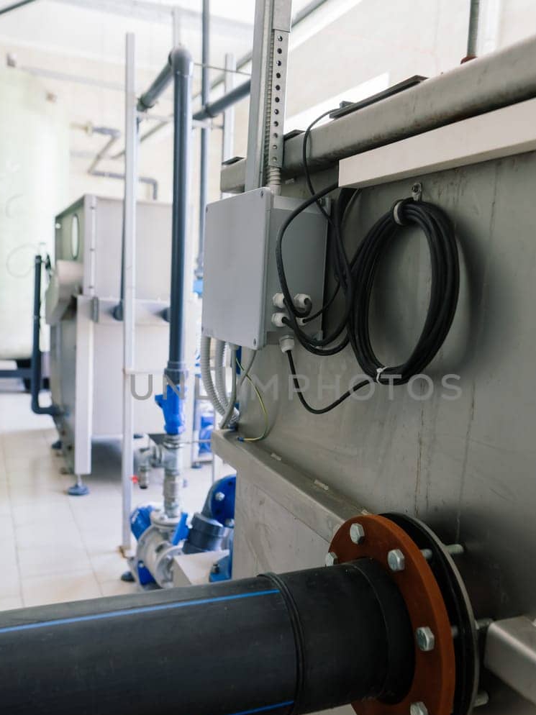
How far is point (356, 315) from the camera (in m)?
0.676
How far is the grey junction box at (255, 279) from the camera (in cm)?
85.6
